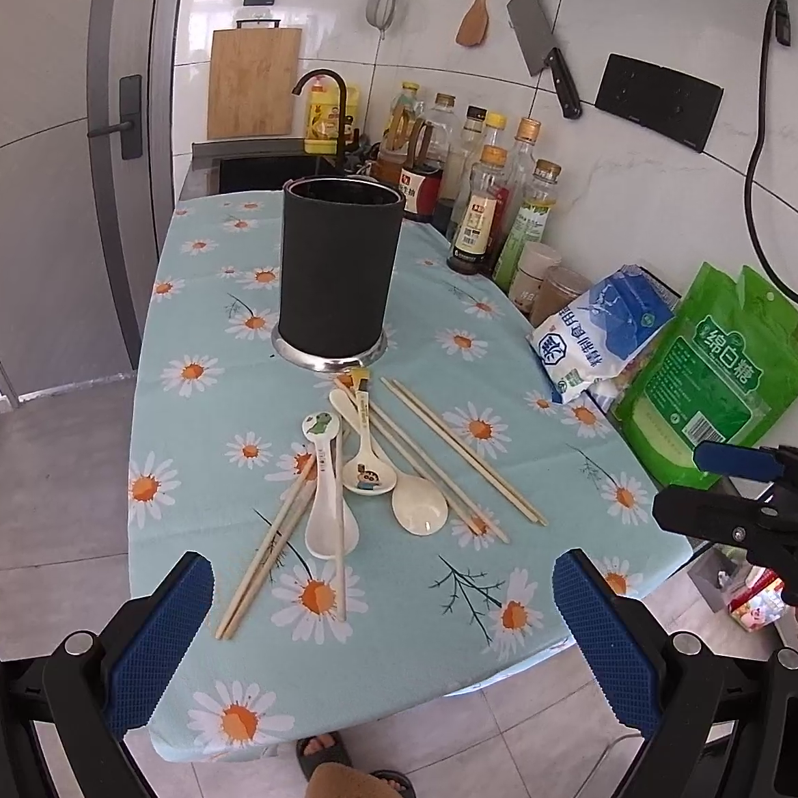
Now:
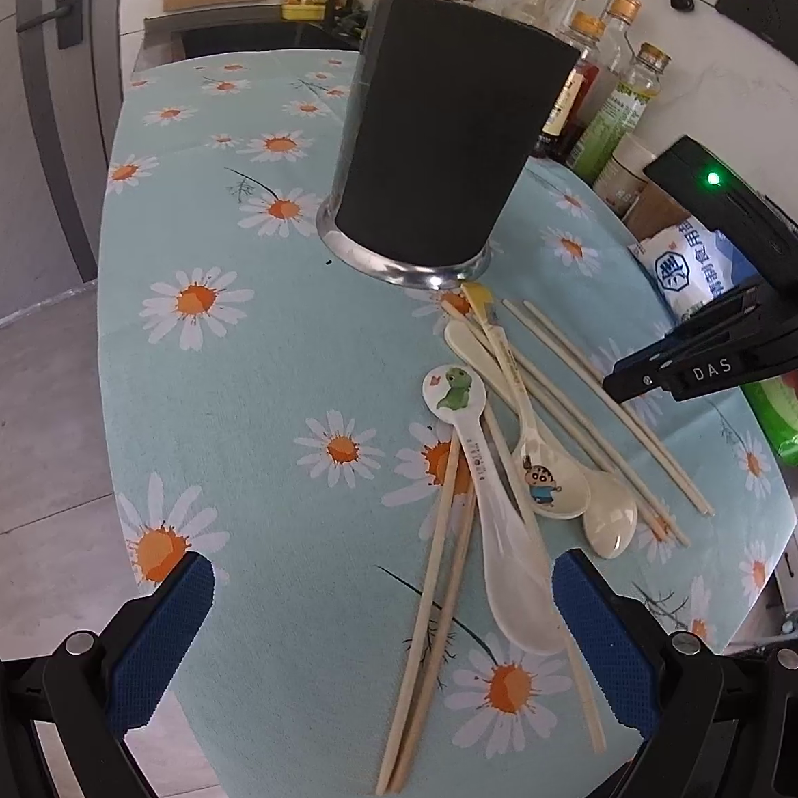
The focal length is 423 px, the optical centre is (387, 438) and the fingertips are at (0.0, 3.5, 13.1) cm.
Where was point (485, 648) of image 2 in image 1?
[305, 566]
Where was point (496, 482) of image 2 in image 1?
[330, 473]
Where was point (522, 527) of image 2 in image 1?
[340, 497]
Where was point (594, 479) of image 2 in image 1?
[406, 480]
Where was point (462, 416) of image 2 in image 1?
[320, 437]
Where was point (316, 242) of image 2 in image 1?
[268, 343]
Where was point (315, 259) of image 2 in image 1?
[265, 354]
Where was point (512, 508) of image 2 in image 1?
[336, 487]
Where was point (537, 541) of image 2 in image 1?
[350, 507]
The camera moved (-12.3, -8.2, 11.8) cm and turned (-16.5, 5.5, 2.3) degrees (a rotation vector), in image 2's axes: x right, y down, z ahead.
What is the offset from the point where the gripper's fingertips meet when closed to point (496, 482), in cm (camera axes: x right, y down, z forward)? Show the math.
In image 1: (330, 473)
Lens distortion: small
With the camera's turn undone = (330, 473) rotated by (16.5, -5.5, -2.3) degrees = (285, 353)
Parallax in x = 285 − 496 = -211 px
Pixels from centre = 285 − 387 = -102 px
Depth = (focal length × move right − pixels from centre × move ahead) ÷ parallax = (423 × (-12.3) − (-102) × 11.8) ÷ (-211) = (-5202.9 − (-1203.6)) ÷ (-211) = -3999.3 ÷ (-211) = 19.0 cm
Right of the camera = (x − centre x) × depth ÷ focal length = (496 − 387) × 19.0 ÷ 423 = 4.9 cm
Down from the camera = (y − centre y) × depth ÷ focal length = (482 − 438) × 19.0 ÷ 423 = 2.0 cm
Offset = (right, down, depth) − fingertips = (4.9, 2.0, 19.0) − (0.0, 3.5, 13.1) = (4.9, -1.5, 5.9) cm
Would the fingertips close on that exact spot? no
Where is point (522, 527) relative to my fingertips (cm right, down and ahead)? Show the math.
In image 1: (340, 497)
Lens distortion: small
With the camera's turn undone = (340, 497) rotated by (16.5, -5.5, -2.3) degrees = (298, 377)
Parallax in x = 298 − 522 = -224 px
Pixels from centre = 298 − 387 = -89 px
Depth = (focal length × move right − pixels from centre × move ahead) ÷ parallax = (423 × (-12.3) − (-89) × 11.8) ÷ (-224) = (-5202.9 − (-1050.2)) ÷ (-224) = -4152.7 ÷ (-224) = 18.5 cm
Right of the camera ≈ 6.2 cm
Down from the camera ≈ 4.1 cm
Offset = (right, down, depth) − fingertips = (6.2, 4.1, 18.5) − (0.0, 3.5, 13.1) = (6.2, 0.6, 5.4) cm
Would the fingertips close on that exact spot? no
